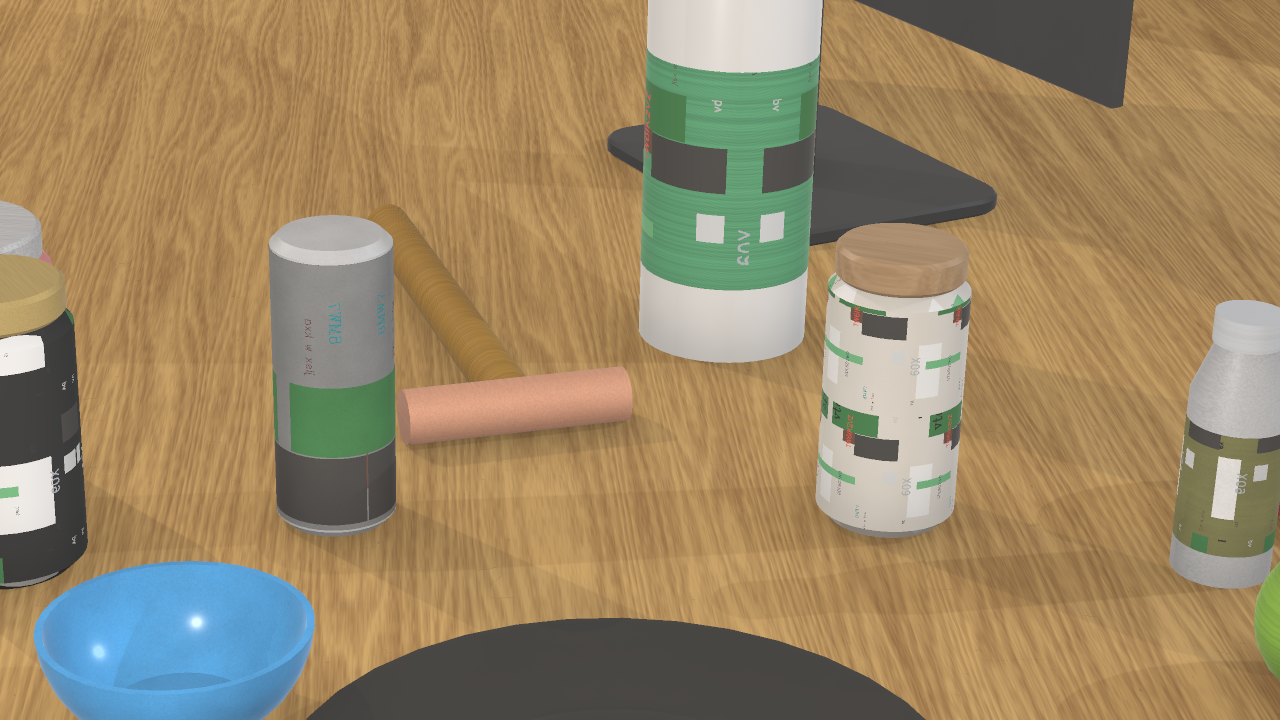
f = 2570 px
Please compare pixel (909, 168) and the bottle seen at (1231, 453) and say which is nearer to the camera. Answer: The bottle seen at (1231, 453).
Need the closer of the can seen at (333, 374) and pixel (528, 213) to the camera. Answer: The can seen at (333, 374).
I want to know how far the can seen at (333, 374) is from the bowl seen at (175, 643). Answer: 0.14 m.
